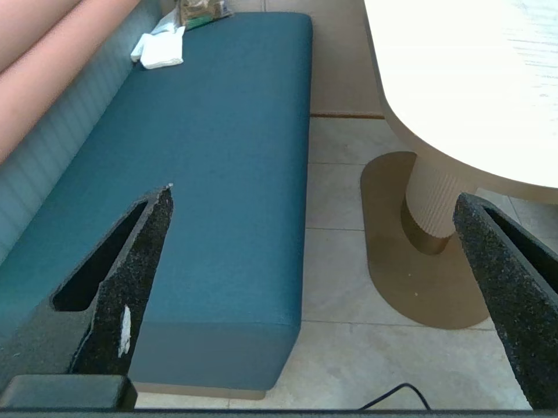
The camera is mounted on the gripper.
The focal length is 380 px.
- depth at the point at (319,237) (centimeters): 117.5
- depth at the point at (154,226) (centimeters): 11.9
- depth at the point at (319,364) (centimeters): 91.4
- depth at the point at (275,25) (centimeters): 122.2
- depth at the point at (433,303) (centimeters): 101.1
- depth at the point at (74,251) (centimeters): 64.5
